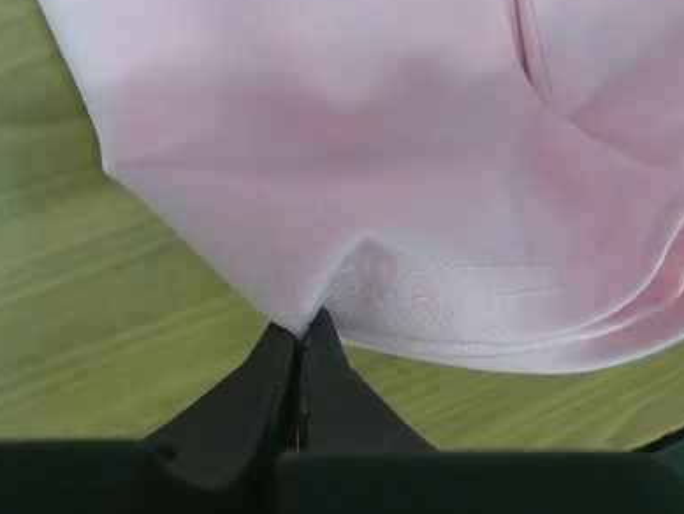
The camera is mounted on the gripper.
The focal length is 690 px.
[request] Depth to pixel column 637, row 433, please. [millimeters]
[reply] 342 mm.
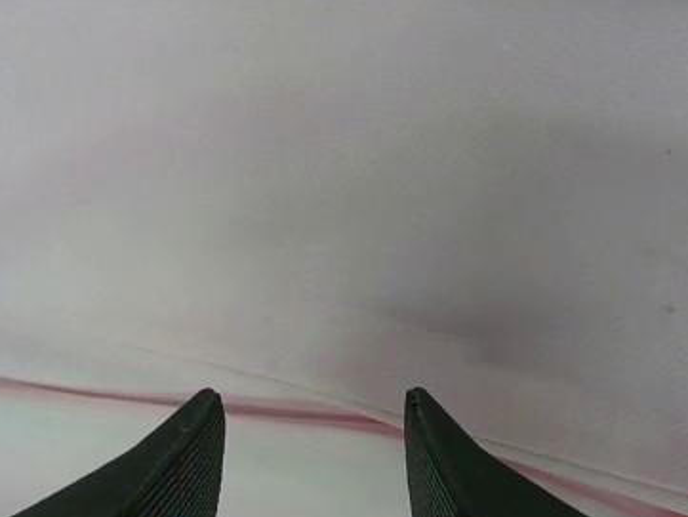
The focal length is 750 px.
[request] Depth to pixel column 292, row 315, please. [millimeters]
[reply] 186 mm.
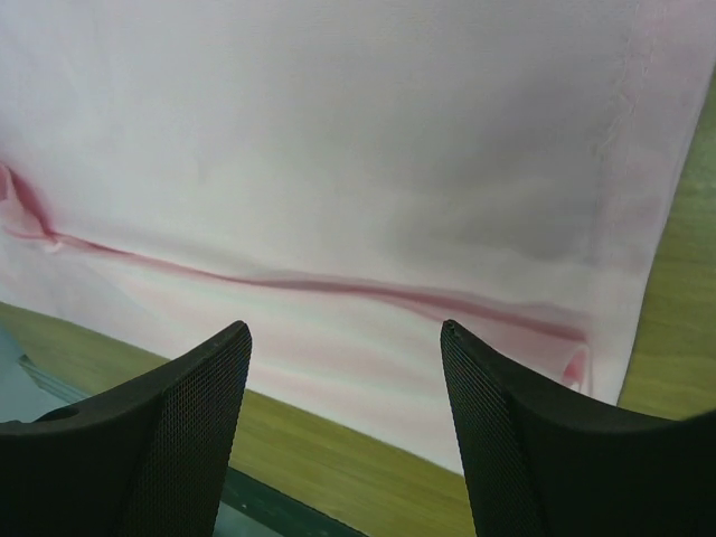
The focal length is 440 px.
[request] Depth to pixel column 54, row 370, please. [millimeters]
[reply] 651 mm.
